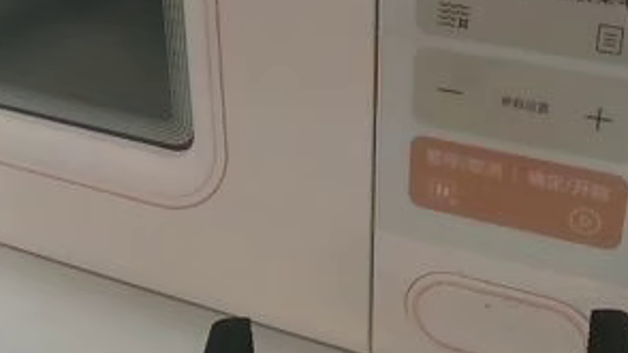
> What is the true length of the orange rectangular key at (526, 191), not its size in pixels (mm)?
about 58 millimeters
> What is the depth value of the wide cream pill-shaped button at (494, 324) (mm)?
about 246 millimeters
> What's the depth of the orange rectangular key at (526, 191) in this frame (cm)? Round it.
about 22 centimeters
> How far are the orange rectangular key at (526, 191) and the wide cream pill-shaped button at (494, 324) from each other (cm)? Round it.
about 5 centimeters
